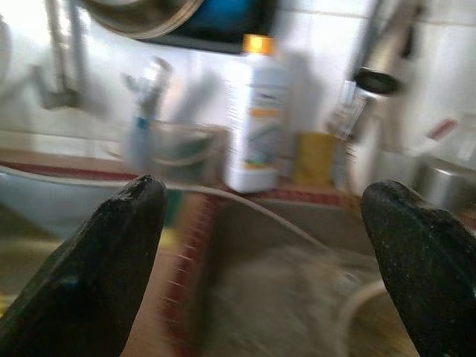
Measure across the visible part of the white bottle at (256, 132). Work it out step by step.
Physical size ~ 22.5 cm
Endpoints: (256, 191), (258, 35)
Apparent size = sqrt((258 - 256)**2 + (191 - 35)**2) = 156 px
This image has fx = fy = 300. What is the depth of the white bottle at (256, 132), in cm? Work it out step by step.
Distance from the camera = focal length * physical size / apparent size = 300 * 22.5 / 156 = 43.3 cm
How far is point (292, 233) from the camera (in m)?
0.47
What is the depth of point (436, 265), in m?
0.06
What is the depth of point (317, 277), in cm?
42.4
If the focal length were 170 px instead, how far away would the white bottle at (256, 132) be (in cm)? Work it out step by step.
Distance from the camera = focal length * physical size / apparent size = 170 * 22.5 / 156 = 24.5 cm
